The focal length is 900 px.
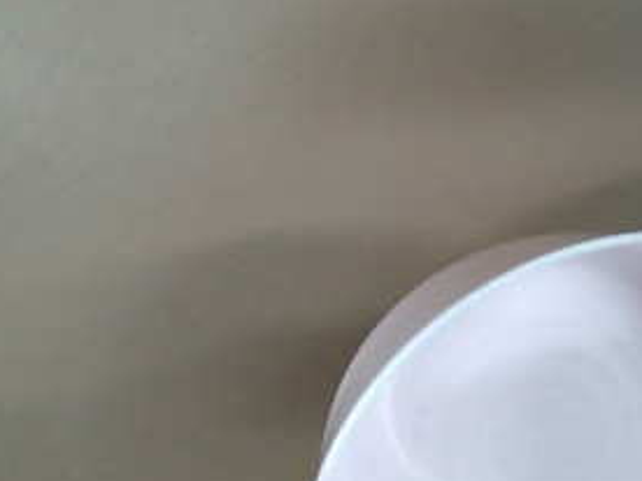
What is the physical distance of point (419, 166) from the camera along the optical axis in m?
0.238

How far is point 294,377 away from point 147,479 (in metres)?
0.052

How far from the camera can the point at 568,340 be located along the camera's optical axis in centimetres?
21.3

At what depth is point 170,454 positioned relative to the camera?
0.256 meters

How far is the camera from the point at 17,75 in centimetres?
23.7

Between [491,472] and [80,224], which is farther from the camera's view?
[80,224]

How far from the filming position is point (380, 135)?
23.7 cm

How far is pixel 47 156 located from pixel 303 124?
6.8cm

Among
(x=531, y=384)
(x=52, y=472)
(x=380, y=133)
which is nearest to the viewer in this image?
(x=531, y=384)

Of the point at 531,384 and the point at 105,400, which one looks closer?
the point at 531,384

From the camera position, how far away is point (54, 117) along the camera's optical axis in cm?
23.8

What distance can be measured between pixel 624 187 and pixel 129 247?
5.26 inches

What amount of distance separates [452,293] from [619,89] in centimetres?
9.3

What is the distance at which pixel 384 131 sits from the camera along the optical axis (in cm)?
23.6

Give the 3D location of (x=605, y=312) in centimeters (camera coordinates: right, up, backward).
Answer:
(6.8, -1.7, -21.1)

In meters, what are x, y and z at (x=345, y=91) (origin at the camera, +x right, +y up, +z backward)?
(0.006, 0.038, -0.235)

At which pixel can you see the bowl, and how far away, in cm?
(638,477), 21.7 cm

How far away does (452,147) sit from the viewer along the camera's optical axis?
9.32 inches
